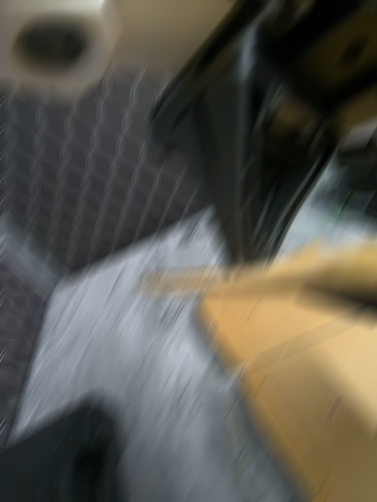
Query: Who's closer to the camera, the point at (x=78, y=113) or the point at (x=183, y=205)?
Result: the point at (x=78, y=113)
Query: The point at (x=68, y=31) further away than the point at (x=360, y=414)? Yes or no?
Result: no
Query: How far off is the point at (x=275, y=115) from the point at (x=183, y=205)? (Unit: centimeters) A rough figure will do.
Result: 66 centimetres
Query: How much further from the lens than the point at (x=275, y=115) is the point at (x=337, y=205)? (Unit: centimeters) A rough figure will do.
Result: 44 centimetres
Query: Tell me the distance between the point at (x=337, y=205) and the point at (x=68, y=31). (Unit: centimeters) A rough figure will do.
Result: 59 centimetres
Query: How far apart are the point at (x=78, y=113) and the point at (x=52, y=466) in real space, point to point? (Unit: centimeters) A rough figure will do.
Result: 67 centimetres
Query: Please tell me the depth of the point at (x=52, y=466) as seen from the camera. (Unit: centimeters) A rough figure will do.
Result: 25 centimetres
